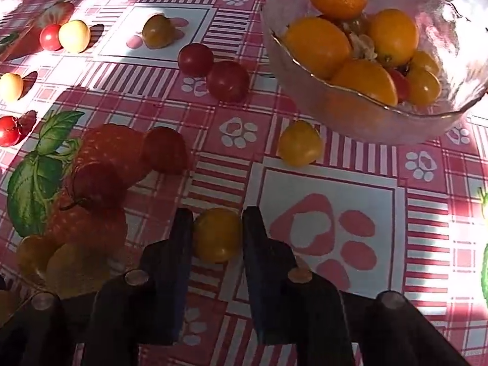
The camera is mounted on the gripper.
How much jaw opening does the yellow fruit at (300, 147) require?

Around 2.0 cm across.

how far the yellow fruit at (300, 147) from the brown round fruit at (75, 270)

About 10.3 cm.

